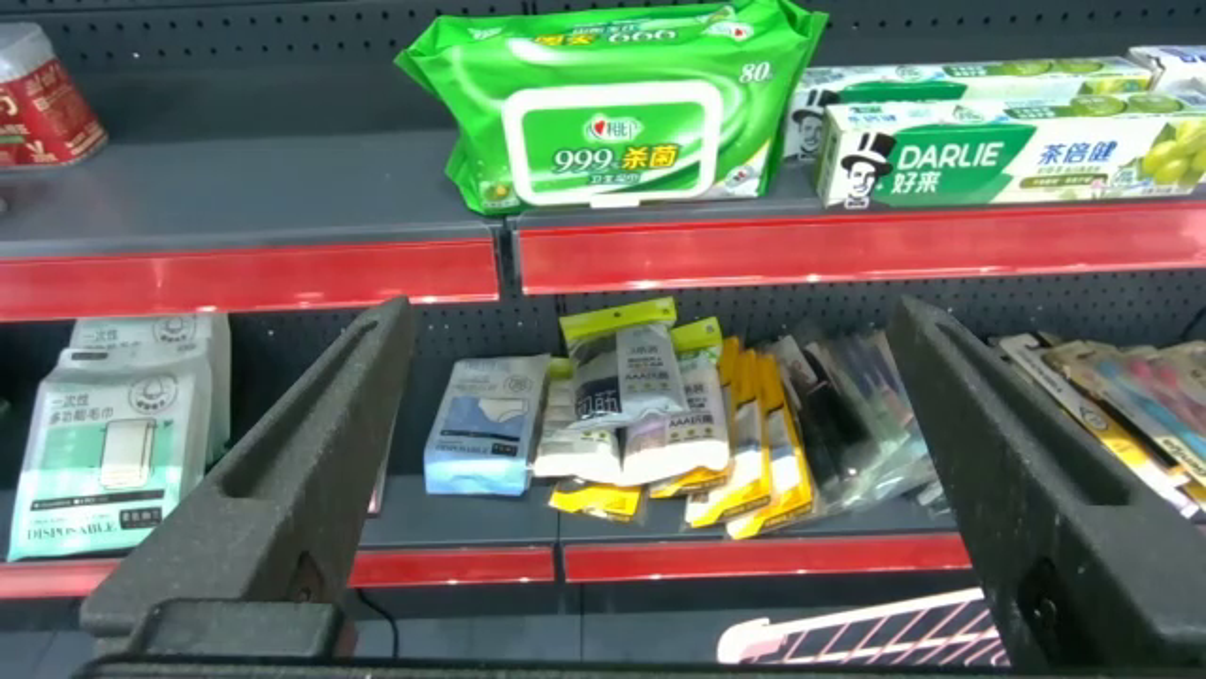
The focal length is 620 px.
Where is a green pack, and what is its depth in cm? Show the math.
Position in the image: (1090, 148)
Edges: (1009, 102), (1013, 201)
Size in pixels = √((1013 - 1009)² + (201 - 102)²) = 99 px
True size ≈ 6.2 cm
Depth = focal length · true size / size in pixels = 620 · 6.2 / 99 = 38.8 cm
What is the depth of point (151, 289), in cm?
39.4
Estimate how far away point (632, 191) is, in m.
0.38
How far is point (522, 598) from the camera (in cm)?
100.1
